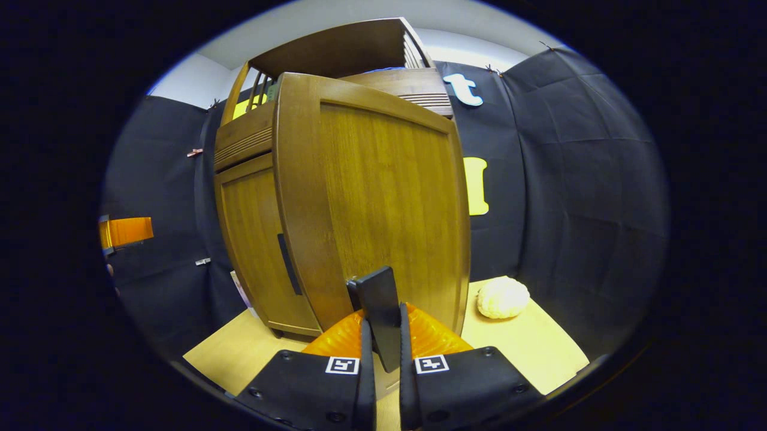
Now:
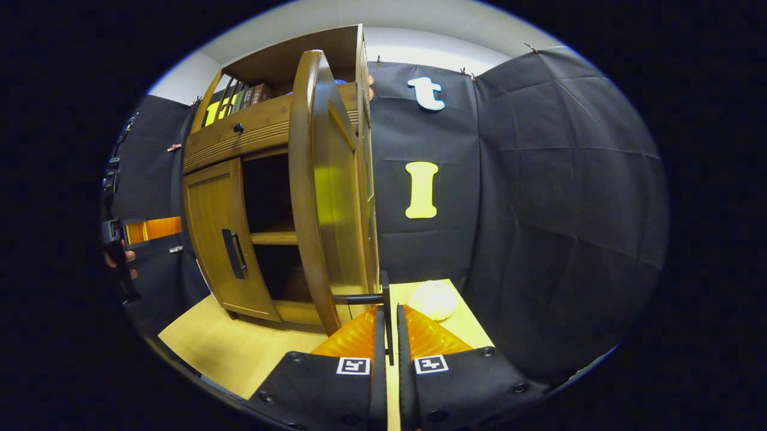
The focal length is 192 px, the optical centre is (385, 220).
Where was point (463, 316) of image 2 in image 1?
[532, 311]
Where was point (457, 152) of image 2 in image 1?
[501, 147]
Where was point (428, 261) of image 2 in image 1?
[480, 260]
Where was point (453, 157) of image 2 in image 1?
[498, 152]
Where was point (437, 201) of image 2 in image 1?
[488, 197]
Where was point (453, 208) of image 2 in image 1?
[502, 203]
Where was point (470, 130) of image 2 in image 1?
[508, 125]
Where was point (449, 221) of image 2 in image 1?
[499, 217]
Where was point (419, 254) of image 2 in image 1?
[473, 253]
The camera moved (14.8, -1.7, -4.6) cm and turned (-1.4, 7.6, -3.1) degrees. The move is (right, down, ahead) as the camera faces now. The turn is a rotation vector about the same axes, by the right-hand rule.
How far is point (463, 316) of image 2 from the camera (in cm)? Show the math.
Match in image 1: (532, 311)
Lens distortion: too large to triangulate
Estimated depth ≈ 56.5 cm
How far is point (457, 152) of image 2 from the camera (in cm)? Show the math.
Match in image 1: (501, 147)
Lens distortion: too large to triangulate
Estimated depth ≈ 100.8 cm
